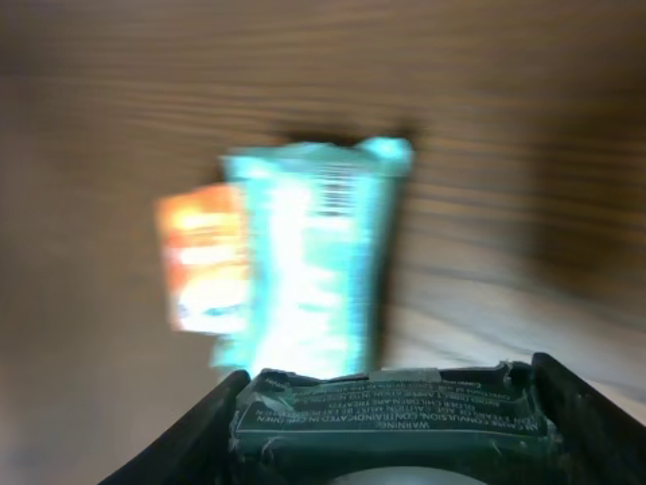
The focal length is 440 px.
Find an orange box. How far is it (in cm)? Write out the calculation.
Position in the image: (201, 216)
Edges: (197, 189), (217, 333)
Apparent span = √((217 − 197)² + (333 − 189)²) = 145 px
Actual span ≈ 7.3 cm
Depth = focal length × actual span / apparent span = 440 × 7.3 / 145 = 22.2 cm
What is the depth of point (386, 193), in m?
0.184
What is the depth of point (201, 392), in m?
0.268
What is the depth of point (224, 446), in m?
0.064
